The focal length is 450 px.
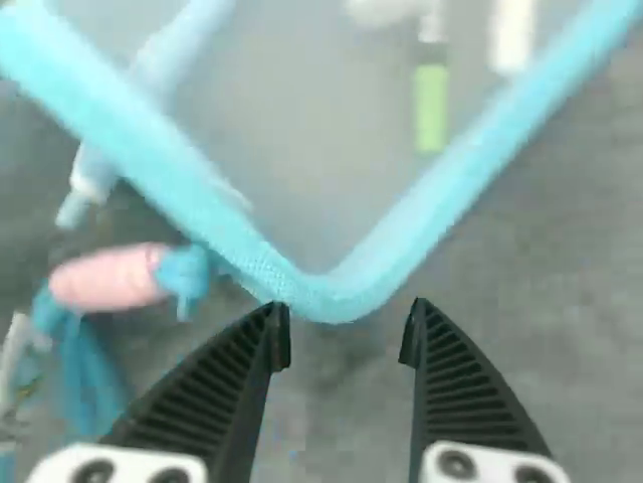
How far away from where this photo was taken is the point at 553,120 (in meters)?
0.15

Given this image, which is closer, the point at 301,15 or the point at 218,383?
the point at 218,383

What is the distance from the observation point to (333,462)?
5.93 inches

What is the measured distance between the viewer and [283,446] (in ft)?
0.49

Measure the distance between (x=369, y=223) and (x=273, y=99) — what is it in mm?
49

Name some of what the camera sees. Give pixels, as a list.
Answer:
- pouch (322, 292)

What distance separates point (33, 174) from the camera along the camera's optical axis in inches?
5.29

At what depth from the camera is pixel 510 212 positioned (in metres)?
0.15

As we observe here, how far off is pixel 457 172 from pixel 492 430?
8.3 cm

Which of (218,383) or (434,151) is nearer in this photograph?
(218,383)

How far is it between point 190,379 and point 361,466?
0.279 feet

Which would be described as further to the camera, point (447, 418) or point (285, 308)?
point (285, 308)

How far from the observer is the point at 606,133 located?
153mm

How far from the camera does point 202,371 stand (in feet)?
0.31

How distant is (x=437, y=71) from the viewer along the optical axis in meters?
0.15

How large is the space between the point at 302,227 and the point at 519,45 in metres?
0.10

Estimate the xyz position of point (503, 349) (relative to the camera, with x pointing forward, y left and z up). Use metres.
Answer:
(0.156, -0.059, -0.037)

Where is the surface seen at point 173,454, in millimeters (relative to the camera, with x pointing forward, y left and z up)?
(75, 26, -35)
